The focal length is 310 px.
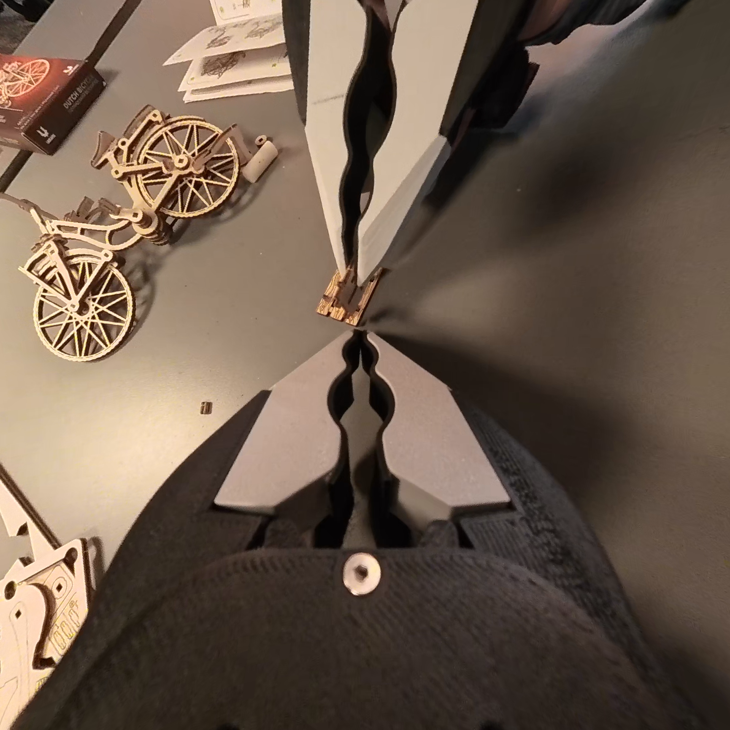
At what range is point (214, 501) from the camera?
0.212ft

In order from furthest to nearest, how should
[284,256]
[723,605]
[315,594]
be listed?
[284,256], [723,605], [315,594]

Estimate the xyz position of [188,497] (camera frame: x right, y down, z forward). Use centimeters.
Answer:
(-3.8, 2.8, 6.5)

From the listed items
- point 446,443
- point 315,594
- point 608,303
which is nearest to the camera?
point 315,594

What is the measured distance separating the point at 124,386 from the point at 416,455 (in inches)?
7.53

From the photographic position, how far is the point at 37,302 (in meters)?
0.20

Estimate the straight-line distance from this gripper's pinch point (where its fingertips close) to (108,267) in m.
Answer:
0.17

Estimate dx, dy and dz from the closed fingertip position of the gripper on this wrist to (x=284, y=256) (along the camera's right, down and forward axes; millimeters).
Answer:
(-49, -50, 33)

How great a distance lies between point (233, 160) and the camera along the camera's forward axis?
199mm

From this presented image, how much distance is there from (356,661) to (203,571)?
2.8 cm

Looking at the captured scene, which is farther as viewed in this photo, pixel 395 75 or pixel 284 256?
pixel 284 256

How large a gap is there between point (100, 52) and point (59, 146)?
0.13m

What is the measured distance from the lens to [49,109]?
26.9 cm

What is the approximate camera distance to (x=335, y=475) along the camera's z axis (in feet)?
0.23

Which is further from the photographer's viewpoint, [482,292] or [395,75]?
[482,292]

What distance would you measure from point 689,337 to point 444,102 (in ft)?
0.43

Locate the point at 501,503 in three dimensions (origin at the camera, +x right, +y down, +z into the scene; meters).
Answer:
(0.029, 0.029, 0.065)

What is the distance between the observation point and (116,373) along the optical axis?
188mm

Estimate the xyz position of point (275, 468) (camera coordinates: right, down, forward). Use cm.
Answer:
(-2.1, 2.4, 7.2)

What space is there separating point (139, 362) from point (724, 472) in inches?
11.01

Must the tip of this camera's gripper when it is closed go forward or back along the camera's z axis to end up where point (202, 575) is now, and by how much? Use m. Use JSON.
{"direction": "back", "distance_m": 0.102}

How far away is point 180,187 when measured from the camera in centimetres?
19.7

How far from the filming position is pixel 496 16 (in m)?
0.09

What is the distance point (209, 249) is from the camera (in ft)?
0.66

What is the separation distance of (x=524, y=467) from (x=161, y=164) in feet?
0.84

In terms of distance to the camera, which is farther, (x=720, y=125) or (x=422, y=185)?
(x=720, y=125)

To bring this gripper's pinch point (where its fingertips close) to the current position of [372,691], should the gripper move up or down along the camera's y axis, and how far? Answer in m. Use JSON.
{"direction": "down", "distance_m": 0.057}
